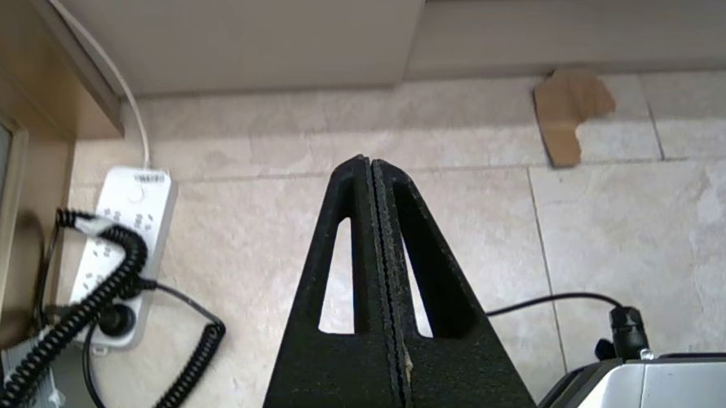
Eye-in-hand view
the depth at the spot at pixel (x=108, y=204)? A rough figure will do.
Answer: 669 millimeters.
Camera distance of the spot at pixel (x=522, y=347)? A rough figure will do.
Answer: 690 millimeters.
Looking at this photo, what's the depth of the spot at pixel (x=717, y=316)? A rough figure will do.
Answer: 722 millimeters.
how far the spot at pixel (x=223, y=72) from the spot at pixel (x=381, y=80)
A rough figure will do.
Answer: 219 millimeters.
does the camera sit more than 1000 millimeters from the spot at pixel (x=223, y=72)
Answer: No.
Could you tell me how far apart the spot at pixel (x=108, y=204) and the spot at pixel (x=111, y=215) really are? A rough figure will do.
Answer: 16 millimeters.
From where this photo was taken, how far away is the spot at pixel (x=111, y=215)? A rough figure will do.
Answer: 664 millimeters.
